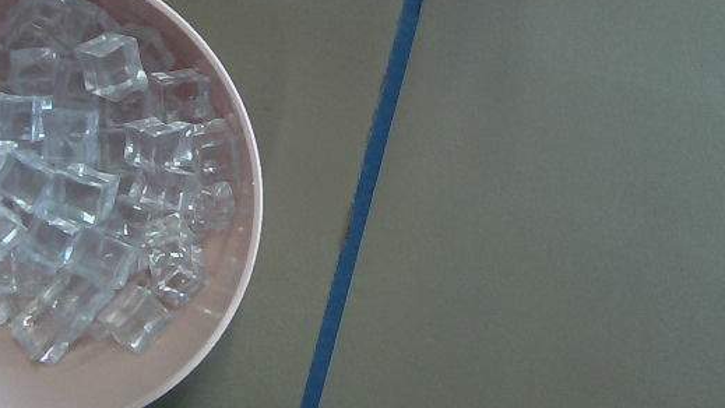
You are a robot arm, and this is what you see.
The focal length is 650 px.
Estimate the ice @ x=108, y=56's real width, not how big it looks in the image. 2.6 centimetres
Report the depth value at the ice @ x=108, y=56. 27.8 centimetres
